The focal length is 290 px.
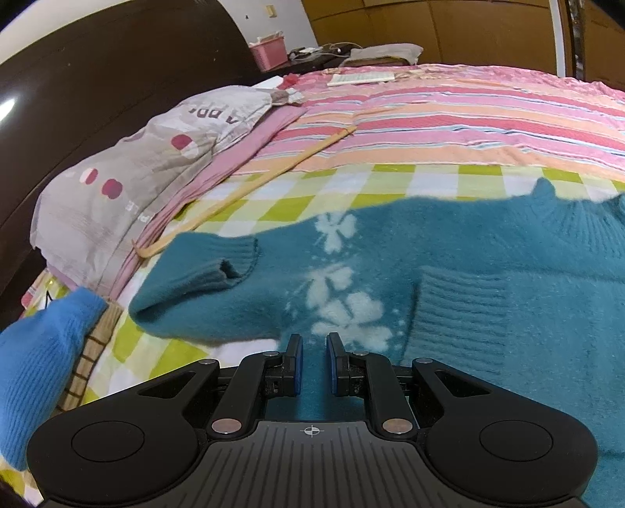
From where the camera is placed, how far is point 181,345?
0.786 feet

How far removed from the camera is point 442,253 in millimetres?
202

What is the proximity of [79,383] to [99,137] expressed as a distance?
65.8 cm

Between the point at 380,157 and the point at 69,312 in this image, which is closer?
the point at 69,312

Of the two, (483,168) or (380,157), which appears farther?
(380,157)

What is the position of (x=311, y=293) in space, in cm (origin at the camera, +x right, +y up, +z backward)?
(-0.1, -1.6, -19.9)

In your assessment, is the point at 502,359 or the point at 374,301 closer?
the point at 502,359

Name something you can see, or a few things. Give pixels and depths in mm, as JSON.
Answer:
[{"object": "grey pillow", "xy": [128, 187], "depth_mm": 372}, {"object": "thin wooden stick", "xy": [250, 183], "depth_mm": 441}]

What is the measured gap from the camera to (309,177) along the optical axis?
406 mm

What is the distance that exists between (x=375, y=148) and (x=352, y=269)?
0.921ft

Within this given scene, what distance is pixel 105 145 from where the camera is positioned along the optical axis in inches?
23.05

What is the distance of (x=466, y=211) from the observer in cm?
21.8

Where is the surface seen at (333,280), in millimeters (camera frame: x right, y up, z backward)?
(15, -7, -203)

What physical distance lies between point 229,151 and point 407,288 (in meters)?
0.473

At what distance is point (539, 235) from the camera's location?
0.181m

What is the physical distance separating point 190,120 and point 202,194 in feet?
0.641

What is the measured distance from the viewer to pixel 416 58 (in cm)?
88.2

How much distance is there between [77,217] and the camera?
32.9 cm
